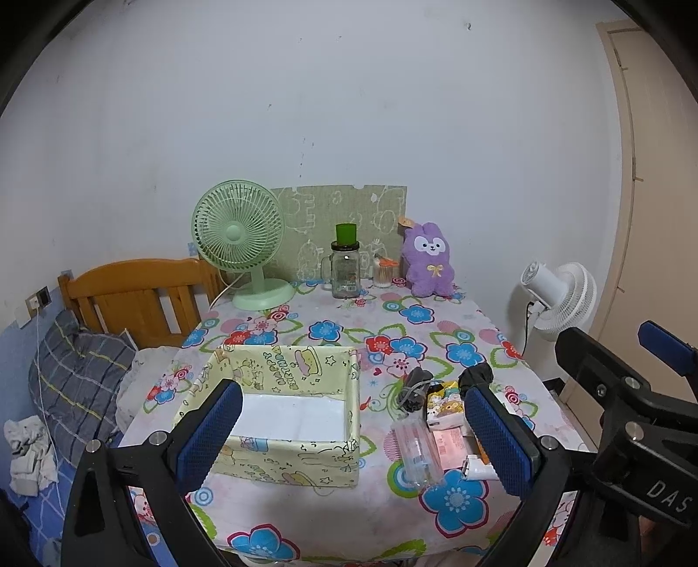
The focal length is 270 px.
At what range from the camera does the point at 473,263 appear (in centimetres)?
82.6

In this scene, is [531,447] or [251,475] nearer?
[531,447]

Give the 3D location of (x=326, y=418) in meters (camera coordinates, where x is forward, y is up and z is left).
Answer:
(0.344, -0.156, 0.034)

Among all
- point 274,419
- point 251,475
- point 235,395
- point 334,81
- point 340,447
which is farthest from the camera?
point 334,81

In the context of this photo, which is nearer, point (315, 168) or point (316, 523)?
point (316, 523)

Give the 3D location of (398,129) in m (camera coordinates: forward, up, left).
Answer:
(0.631, 0.493, -0.130)

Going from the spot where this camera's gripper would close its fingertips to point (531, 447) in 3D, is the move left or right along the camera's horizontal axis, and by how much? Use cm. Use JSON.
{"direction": "right", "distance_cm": 5.6}

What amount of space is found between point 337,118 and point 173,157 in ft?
1.681

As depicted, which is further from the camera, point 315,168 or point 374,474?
point 315,168

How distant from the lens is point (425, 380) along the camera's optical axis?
14.20 inches

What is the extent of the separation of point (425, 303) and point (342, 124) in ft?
1.764

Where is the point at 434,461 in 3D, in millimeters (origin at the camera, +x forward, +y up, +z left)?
(266, -184, -97)

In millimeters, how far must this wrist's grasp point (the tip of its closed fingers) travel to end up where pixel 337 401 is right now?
261

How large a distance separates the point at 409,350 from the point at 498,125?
754mm

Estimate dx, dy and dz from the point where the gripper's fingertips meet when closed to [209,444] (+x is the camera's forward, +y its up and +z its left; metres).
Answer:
(-0.055, -0.015, 0.050)

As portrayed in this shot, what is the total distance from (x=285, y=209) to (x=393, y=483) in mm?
707

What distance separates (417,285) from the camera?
696mm

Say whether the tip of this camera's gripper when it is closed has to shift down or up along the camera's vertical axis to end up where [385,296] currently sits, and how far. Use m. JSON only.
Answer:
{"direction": "up", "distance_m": 0.057}

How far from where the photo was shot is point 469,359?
46.2 cm

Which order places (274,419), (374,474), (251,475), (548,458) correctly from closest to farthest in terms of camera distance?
(548,458) → (251,475) → (374,474) → (274,419)

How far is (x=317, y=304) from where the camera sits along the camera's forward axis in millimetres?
673

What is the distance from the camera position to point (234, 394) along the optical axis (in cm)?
10.3

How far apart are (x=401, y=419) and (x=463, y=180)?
70.0cm

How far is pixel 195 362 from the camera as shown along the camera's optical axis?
0.457 m

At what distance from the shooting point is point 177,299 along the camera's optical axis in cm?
77.9

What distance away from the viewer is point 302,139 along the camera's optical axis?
2.068ft

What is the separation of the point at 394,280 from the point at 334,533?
69.2 centimetres
